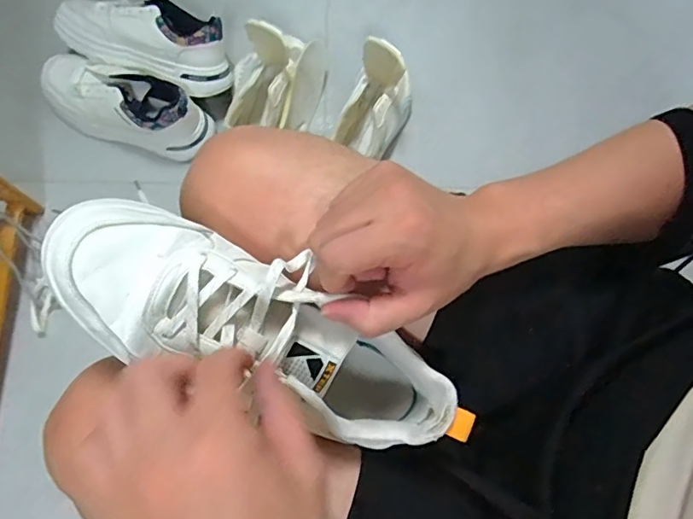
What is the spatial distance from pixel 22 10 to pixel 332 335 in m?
1.28

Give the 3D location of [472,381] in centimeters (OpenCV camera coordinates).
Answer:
(9.9, 9.6, 42.0)

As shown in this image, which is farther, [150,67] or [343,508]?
[150,67]

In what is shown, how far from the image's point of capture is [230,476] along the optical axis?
8.67 inches

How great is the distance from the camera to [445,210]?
0.33 meters

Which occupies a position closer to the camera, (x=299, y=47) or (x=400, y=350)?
(x=400, y=350)

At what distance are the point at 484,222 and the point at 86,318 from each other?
258 millimetres

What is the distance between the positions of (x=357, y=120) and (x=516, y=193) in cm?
51.8

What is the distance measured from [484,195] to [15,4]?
51.07 inches

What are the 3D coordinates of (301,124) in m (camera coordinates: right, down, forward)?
(-0.077, -0.231, 0.911)

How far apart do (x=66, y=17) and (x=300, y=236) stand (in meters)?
0.72

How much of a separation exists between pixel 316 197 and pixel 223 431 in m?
0.20

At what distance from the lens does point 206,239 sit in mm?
354

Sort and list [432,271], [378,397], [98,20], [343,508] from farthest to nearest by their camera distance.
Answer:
[98,20]
[378,397]
[343,508]
[432,271]

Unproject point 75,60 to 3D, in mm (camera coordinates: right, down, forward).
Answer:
(-435, -320, 857)

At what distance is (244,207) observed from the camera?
1.278 feet

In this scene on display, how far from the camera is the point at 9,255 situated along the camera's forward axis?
77.8 cm

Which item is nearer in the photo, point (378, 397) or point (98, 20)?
point (378, 397)

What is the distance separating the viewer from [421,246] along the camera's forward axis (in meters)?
0.31

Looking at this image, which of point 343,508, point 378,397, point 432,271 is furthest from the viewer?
point 378,397

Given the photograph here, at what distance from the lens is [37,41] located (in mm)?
1222

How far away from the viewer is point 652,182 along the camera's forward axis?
35.3 cm

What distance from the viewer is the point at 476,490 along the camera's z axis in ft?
1.24
